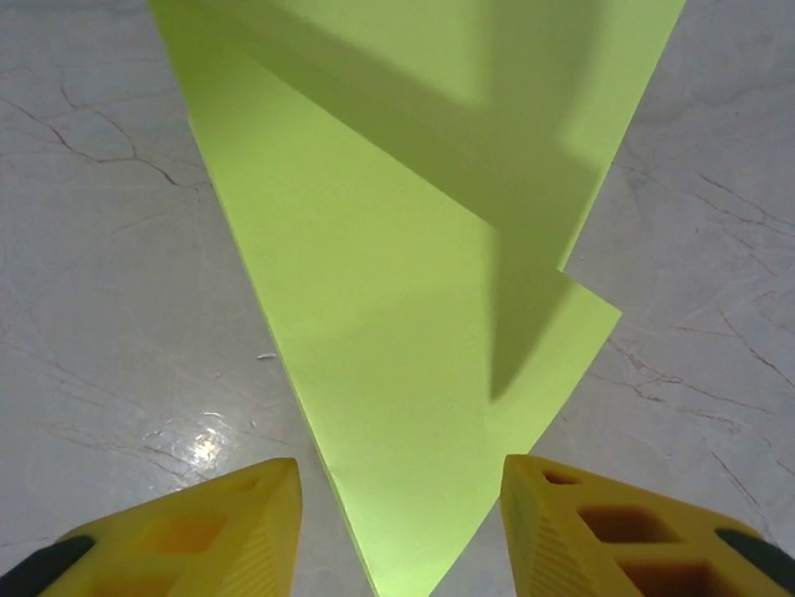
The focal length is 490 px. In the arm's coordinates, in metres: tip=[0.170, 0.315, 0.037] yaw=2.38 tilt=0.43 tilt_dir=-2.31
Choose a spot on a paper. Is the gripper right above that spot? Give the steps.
Paper: at (399, 289)
Going straight down, the gripper lands at: (400, 454)
Error right in the image: about 0.001 m
Error up in the image: about 0.037 m
Image right, in the arm's axes = (cos(yaw), sin(yaw)) = (cos(2.38), sin(2.38)) = (-0.724, 0.690)
Image up, in the arm's axes = (-sin(yaw), cos(yaw)) = (-0.690, -0.724)
Move = error right * image right + error up * image up = 0.001 * (-0.724, 0.690) + 0.037 * (-0.690, -0.724) = (-0.026, -0.026) m
Goal = tip + move = (0.170, 0.315) + (-0.026, -0.026) = (0.144, 0.289) m
Distance to move = sqrt((-0.026)^2 + (-0.026)^2) = 0.037 m
Lined up (within 0.02 m)? 0.037 >= 0.02, so no
